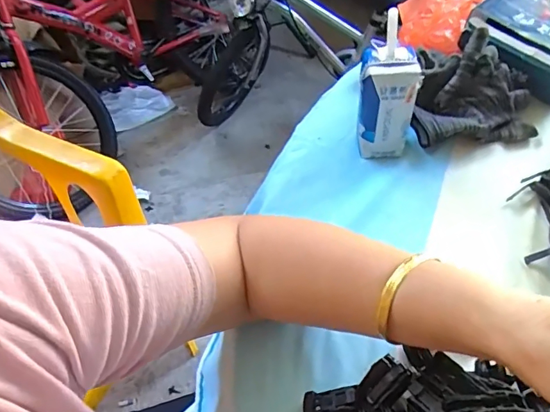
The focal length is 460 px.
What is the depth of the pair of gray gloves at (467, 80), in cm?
48.3
